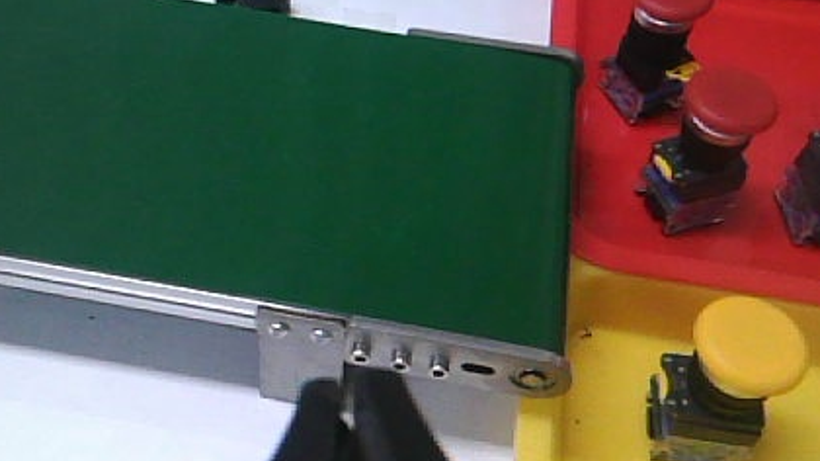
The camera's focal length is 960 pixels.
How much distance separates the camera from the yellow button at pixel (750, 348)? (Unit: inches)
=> 13.0
